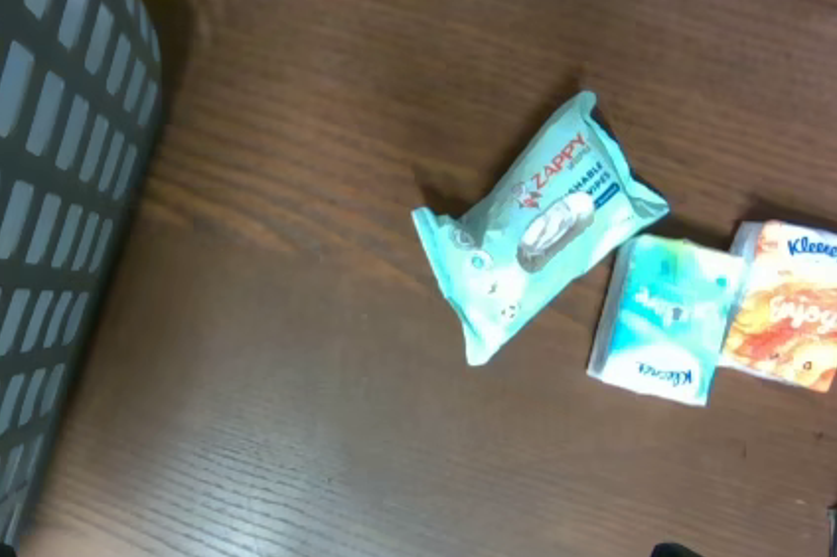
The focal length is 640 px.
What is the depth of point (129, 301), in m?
0.35
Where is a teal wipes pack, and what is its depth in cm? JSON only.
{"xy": [567, 206], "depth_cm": 29.6}
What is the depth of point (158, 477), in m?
0.35
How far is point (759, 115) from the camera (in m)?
0.32
